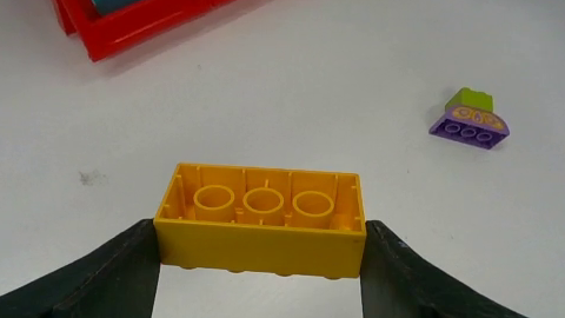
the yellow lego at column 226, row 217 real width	0.034 m
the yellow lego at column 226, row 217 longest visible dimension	0.063 m
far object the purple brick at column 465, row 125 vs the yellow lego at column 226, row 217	The purple brick
